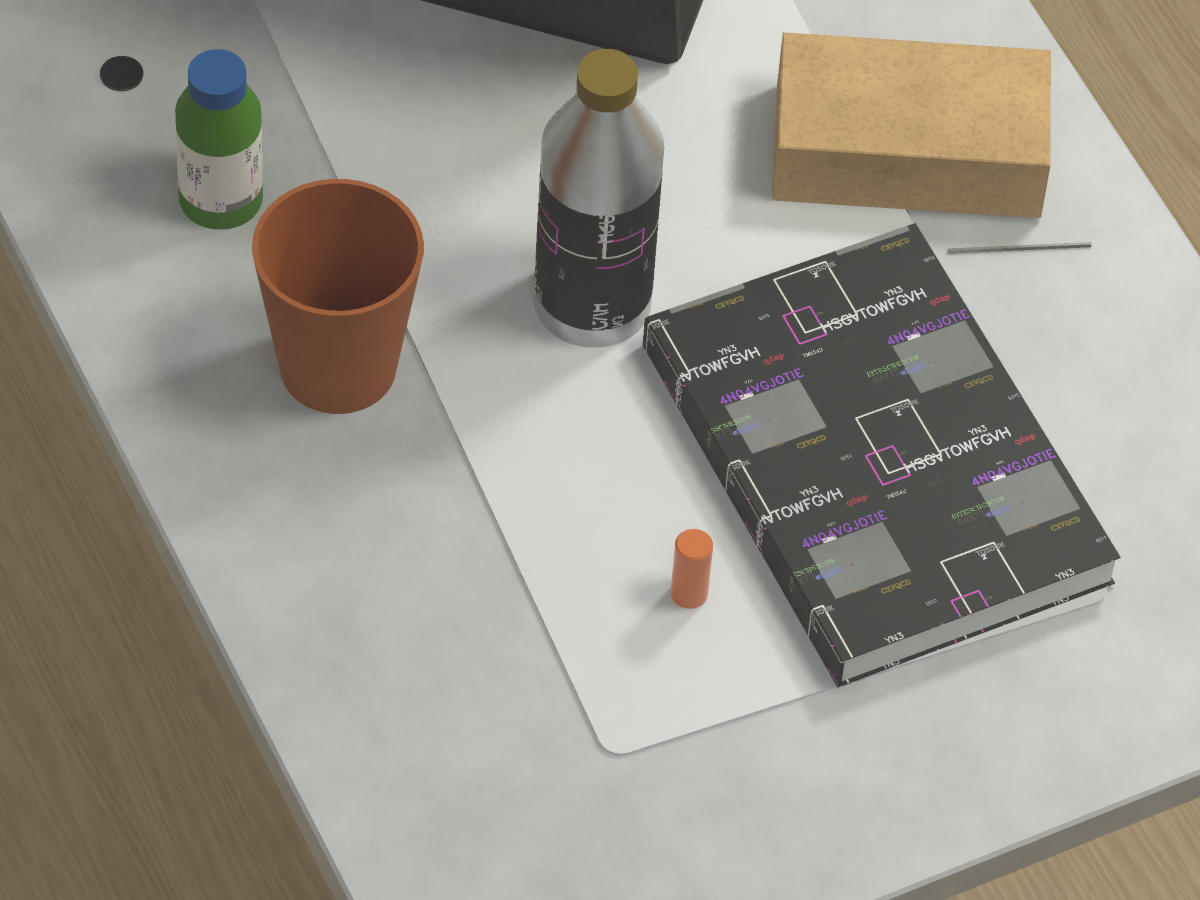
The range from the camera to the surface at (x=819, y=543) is two hundred sixty-three centimetres.
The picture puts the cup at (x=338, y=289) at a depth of two hundred seventy-one centimetres.
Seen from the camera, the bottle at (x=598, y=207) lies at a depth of two hundred sixty-three centimetres.
